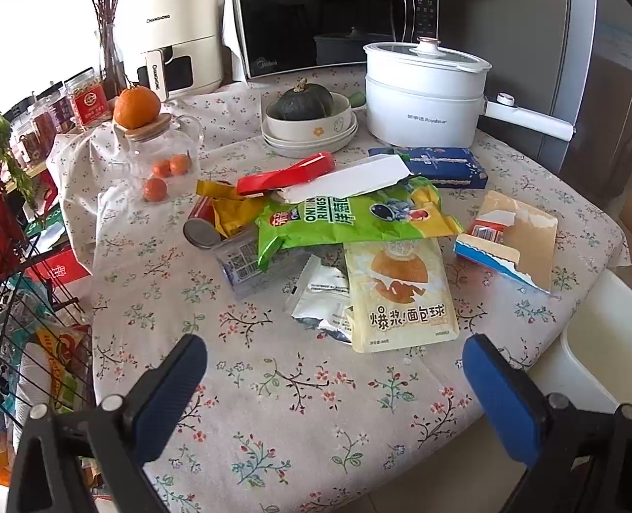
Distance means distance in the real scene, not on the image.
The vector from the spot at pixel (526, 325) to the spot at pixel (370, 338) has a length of 17.3 centimeters.
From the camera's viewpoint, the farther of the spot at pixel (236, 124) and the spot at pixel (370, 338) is the spot at pixel (236, 124).
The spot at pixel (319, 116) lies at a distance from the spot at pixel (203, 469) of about 50.0 centimeters.
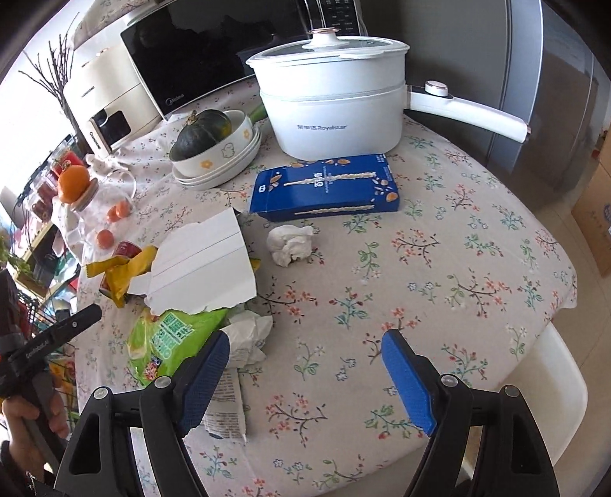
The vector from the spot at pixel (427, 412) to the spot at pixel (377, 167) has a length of 28.8 centimeters.
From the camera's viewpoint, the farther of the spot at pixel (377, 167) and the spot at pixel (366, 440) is the spot at pixel (377, 167).
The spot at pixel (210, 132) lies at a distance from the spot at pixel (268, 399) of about 36.8 centimeters.
